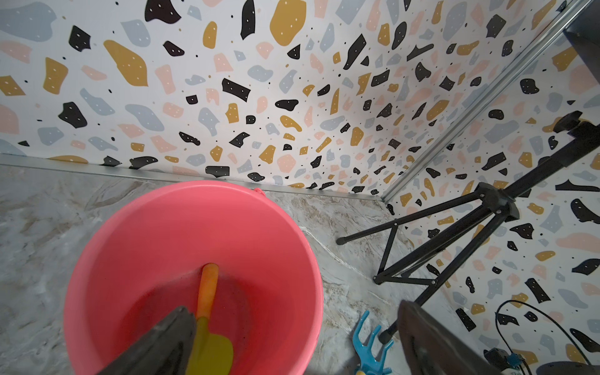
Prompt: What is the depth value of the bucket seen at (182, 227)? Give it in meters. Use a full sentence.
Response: From the lens, the bucket is about 0.261 m away.

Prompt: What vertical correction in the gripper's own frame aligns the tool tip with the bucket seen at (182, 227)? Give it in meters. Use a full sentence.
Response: The up/down offset of the bucket seen at (182, 227) from the tool axis, in gripper coordinates, is 0.063 m down.

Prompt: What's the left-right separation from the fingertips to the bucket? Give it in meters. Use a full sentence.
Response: With respect to the gripper tips, the lateral displacement of the bucket is 0.142 m to the left.

